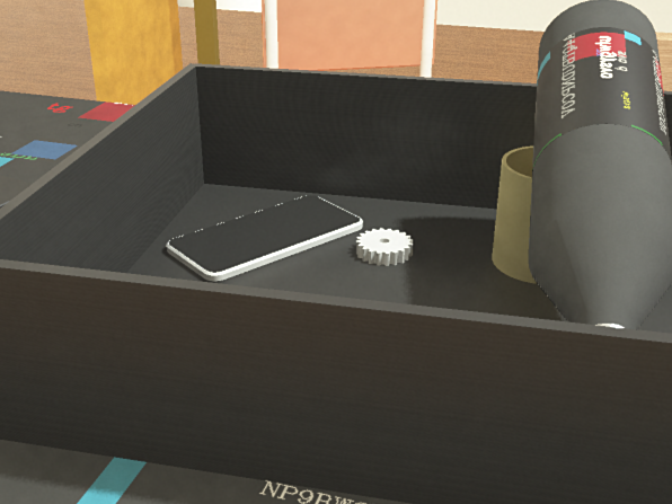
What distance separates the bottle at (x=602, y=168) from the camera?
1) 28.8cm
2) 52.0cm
2) 52.0cm
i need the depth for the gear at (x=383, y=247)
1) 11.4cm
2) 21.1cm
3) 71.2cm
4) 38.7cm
3) 71.2cm
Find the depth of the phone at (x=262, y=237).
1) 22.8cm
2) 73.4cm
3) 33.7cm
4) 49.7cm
2) 73.4cm
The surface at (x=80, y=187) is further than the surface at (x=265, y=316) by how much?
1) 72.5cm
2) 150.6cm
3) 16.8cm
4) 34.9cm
3) 16.8cm
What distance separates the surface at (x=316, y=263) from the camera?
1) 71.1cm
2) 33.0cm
1) 71.1cm
